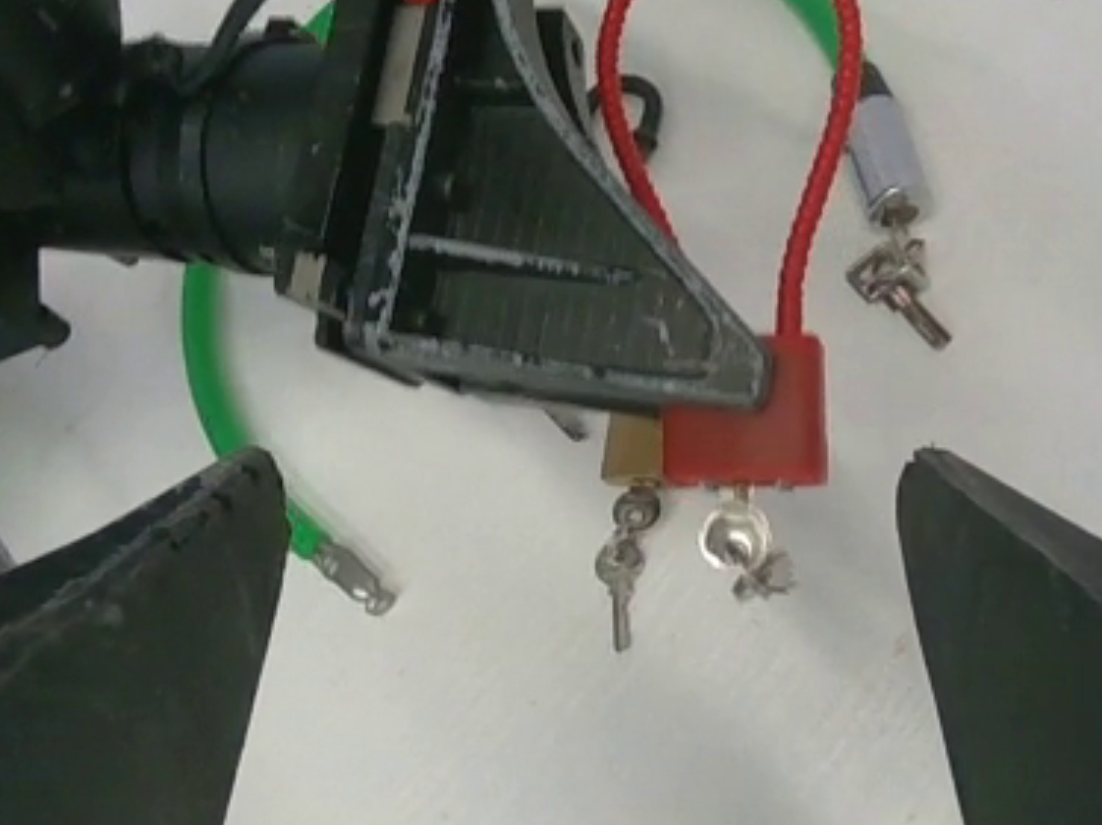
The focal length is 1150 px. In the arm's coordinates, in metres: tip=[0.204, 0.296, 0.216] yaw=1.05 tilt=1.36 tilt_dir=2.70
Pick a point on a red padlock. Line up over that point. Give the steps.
Red padlock: at (755, 428)
Going straight down, the gripper lands at: (845, 712)
Error right in the picture ≈ 0.005 m, after correcting for the viewing angle (in raw pixels, the point is left of the landing spot)
Error up in the picture ≈ 0.038 m
Picture right, in the arm's axes = (cos(yaw), sin(yaw)) = (cos(1.05), sin(1.05)) = (0.498, 0.867)
Picture up, in the arm's axes = (-sin(yaw), cos(yaw)) = (-0.867, 0.498)
Move = error right × picture right + error up × picture up = 0.005 × (0.498, 0.867) + 0.038 × (-0.867, 0.498) = (-0.030, 0.023) m
New position = tip + move = (0.204, 0.296) + (-0.030, 0.023) = (0.174, 0.319) m
Length of the move = √((-0.030)² + 0.023²) = 0.038 m
Already lined up (within 0.02 m)? 0.038 ≥ 0.02, so no
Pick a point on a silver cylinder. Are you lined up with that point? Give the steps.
Silver cylinder: at (891, 157)
Going straight down, the gripper lands at: (845, 712)
Error right in the picture ≈ 0.033 m
Error up in the picture ≈ 0.163 m
Picture right, in the arm's axes = (cos(yaw), sin(yaw)) = (cos(1.05), sin(1.05)) = (0.498, 0.867)
Picture up, in the arm's axes = (-sin(yaw), cos(yaw)) = (-0.867, 0.498)
Move = error right × picture right + error up × picture up = 0.033 × (0.498, 0.867) + 0.163 × (-0.867, 0.498) = (-0.125, 0.110) m
New position = tip + move = (0.204, 0.296) + (-0.125, 0.110) = (0.079, 0.406) m
Length of the move = √((-0.125)² + 0.110²) = 0.167 m
Lined up (within 0.02 m)? 0.167 ≥ 0.02, so no
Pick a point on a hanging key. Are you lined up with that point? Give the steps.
Hanging key: at (617, 576)
Going straight down, the gripper lands at: (845, 712)
Error right in the picture ≈ -0.065 m
Error up in the picture ≈ 0.043 m
Picture right, in the arm's axes = (cos(yaw), sin(yaw)) = (cos(1.05), sin(1.05)) = (0.498, 0.867)
Picture up, in the arm's axes = (-sin(yaw), cos(yaw)) = (-0.867, 0.498)
Move = error right × picture right + error up × picture up = -0.065 × (0.498, 0.867) + 0.043 × (-0.867, 0.498) = (-0.070, -0.035) m
New position = tip + move = (0.204, 0.296) + (-0.070, -0.035) = (0.134, 0.261) m
Length of the move = √((-0.070)² + (-0.035)²) = 0.078 m
Lined up (within 0.02 m)? 0.078 ≥ 0.02, so no
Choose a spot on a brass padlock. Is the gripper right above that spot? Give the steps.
Brass padlock: at (632, 446)
Going straight down, the gripper lands at: (845, 712)
Error right in the picture ≈ -0.057 m
Error up in the picture ≈ 0.081 m
Picture right, in the arm's axes = (cos(yaw), sin(yaw)) = (cos(1.05), sin(1.05)) = (0.498, 0.867)
Picture up, in the arm's axes = (-sin(yaw), cos(yaw)) = (-0.867, 0.498)
Move = error right × picture right + error up × picture up = -0.057 × (0.498, 0.867) + 0.081 × (-0.867, 0.498) = (-0.099, -0.009) m
New position = tip + move = (0.204, 0.296) + (-0.099, -0.009) = (0.105, 0.287) m
Length of the move = √((-0.099)² + (-0.009)²) = 0.099 m
Lined up (within 0.02 m)? 0.099 ≥ 0.02, so no
